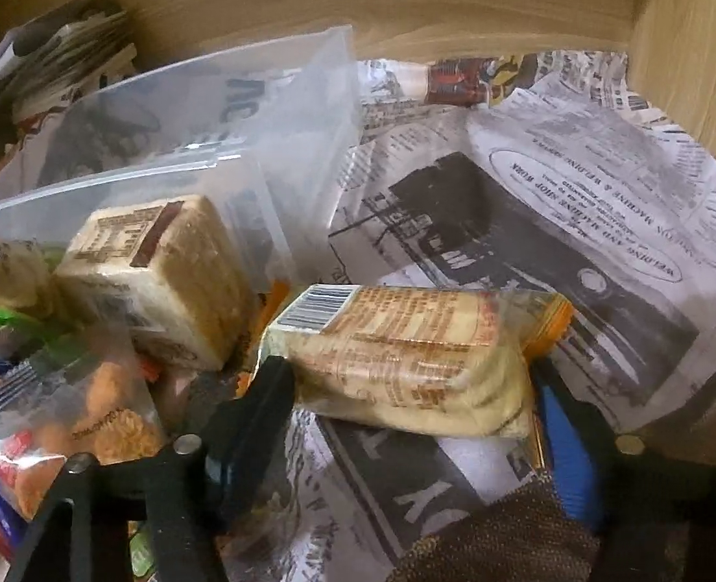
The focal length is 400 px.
- How far from the camera would you say the orange snack bag seen at (91,414) is?
Options: 0.17 m | 0.10 m
- 0.10 m
- Would pixel (150,183) be more than 0.3 m from the camera in this shot?
Options: No | Yes
- No
- In this picture, how far from the camera is the bin seen at (190,139)?
Options: 0.30 m | 0.52 m
- 0.30 m
- What's the range from the camera to pixel (218,446)?
Options: 0.03 m | 0.36 m | 0.07 m | 0.16 m
- 0.07 m
- how far away is pixel (655,141) from the camera in this shot
Options: 0.48 m | 0.22 m
- 0.22 m
